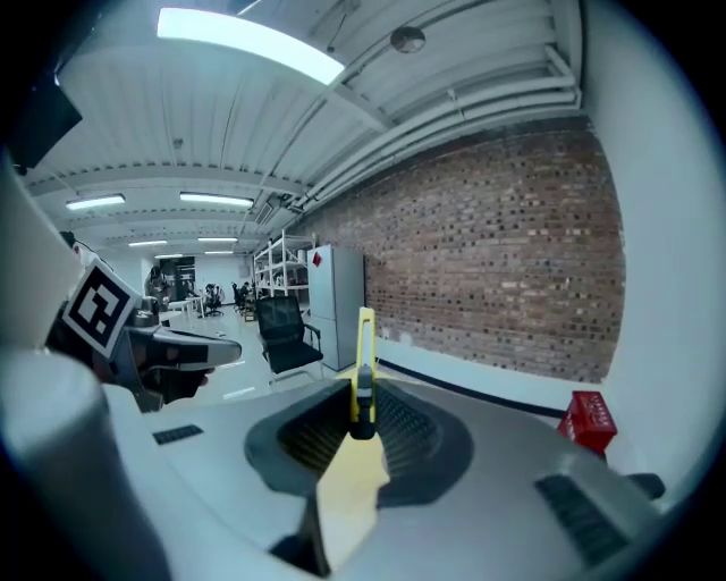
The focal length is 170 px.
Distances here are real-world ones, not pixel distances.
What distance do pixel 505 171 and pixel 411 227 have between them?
1.031 meters

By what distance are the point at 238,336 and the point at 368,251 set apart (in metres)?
3.107

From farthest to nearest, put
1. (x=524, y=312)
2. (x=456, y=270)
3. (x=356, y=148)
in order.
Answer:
(x=356, y=148)
(x=456, y=270)
(x=524, y=312)

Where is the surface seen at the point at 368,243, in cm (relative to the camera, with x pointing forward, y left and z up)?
(215.7, -2.3, 64.9)

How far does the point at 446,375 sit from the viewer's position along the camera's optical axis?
1579 millimetres

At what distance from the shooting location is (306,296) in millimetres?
3430

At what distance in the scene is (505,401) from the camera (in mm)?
1139

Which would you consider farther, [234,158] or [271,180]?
[271,180]

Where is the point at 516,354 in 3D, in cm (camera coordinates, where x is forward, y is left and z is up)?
(111.6, -125.6, -50.9)

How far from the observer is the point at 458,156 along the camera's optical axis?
4.092 ft

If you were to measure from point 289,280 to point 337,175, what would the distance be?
6.312 ft

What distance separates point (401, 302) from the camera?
1901 millimetres

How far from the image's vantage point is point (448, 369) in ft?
5.119

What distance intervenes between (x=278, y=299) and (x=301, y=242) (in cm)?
153.4

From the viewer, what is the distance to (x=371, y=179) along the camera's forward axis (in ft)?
6.573

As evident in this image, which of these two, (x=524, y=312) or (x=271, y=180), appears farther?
(x=271, y=180)

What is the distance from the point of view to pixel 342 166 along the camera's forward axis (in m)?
1.727
